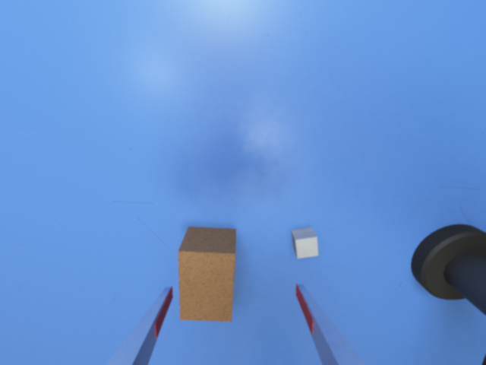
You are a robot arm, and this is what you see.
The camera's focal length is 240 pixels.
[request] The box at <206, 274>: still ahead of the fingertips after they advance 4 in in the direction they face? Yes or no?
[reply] No
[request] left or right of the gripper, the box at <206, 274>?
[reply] I'd say left.
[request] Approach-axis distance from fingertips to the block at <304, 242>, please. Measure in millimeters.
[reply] Still 99 mm.
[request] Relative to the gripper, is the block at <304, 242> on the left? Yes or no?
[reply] No
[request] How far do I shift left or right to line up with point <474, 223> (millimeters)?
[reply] About 268 mm to the right, I think.
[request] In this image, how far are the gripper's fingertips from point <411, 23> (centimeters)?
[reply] Something like 26.1 cm.
